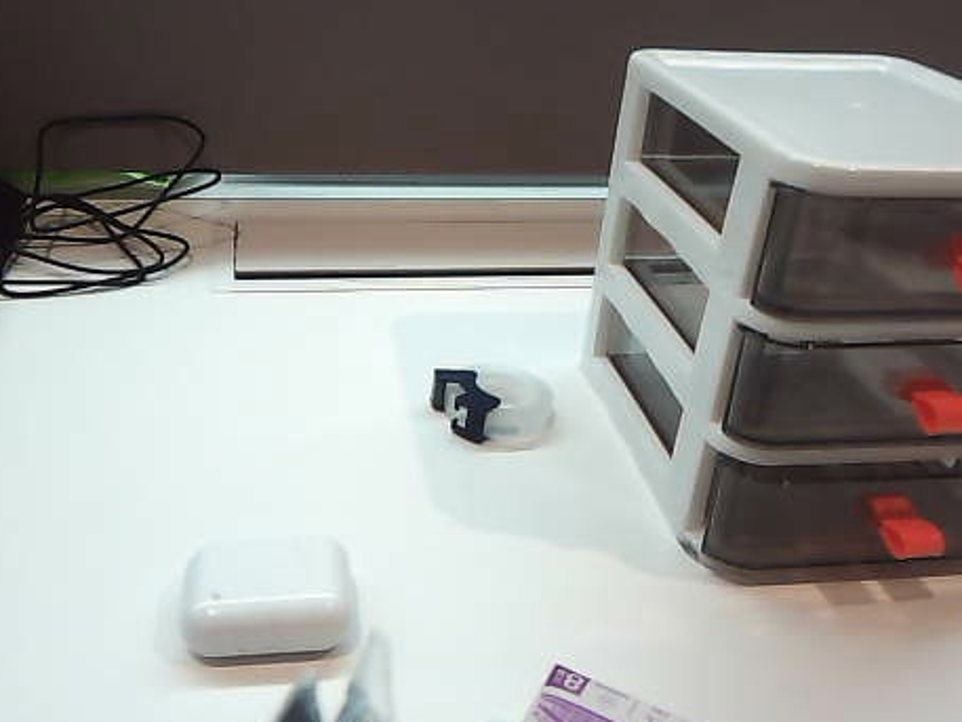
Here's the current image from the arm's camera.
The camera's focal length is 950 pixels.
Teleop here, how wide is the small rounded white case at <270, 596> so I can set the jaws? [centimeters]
3.8 cm
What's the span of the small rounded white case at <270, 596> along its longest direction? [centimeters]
5.6 cm
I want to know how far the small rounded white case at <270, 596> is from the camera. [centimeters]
30.2 cm
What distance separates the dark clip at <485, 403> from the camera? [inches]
16.7 in
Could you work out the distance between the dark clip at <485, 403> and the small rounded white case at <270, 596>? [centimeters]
15.2 cm
